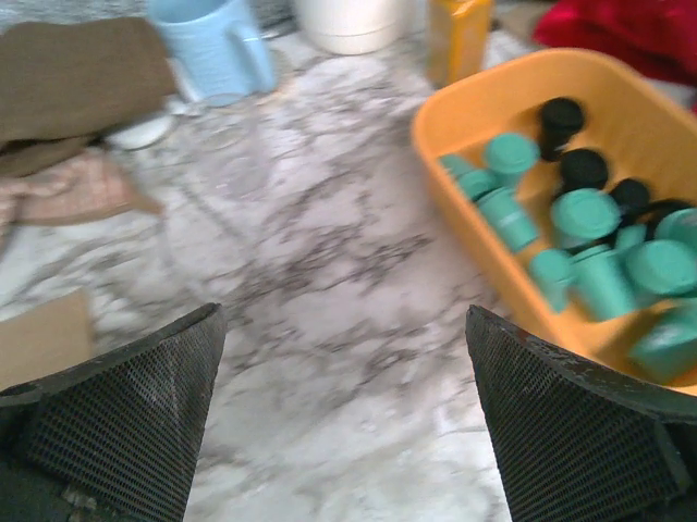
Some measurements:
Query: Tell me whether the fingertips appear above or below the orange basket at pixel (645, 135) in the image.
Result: below
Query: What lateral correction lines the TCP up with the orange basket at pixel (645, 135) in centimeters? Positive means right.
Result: 21.7
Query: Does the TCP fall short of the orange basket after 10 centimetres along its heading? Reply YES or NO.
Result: YES
